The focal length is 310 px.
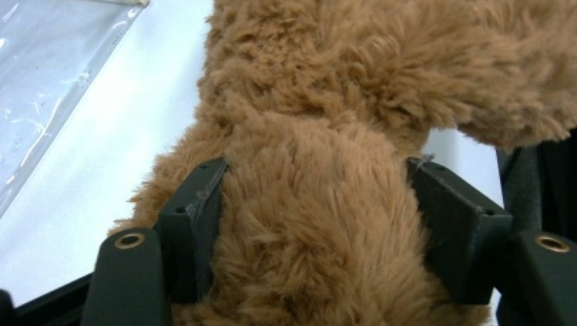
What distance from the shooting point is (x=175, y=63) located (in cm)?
24.3

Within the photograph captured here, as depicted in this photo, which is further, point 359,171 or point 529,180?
point 529,180

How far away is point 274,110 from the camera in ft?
0.36

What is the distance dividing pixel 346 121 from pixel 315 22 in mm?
45

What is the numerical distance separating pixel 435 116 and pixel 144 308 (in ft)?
0.31

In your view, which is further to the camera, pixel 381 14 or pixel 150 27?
pixel 150 27

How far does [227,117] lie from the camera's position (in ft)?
0.38

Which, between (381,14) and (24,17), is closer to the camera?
(381,14)

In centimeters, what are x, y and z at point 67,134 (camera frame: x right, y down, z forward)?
(-15.3, -2.0, 21.4)

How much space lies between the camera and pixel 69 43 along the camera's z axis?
25.2cm

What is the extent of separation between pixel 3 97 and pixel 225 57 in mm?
207

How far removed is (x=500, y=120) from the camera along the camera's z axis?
101 millimetres

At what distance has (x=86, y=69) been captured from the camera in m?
0.24

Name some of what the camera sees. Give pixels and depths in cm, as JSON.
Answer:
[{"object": "brown fur", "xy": [324, 96], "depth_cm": 10.6}]

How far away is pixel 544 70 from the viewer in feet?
0.32

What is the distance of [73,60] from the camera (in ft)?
0.80

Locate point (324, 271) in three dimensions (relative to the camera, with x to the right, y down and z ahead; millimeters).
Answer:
(9, 26, 75)

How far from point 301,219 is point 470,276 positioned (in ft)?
0.13
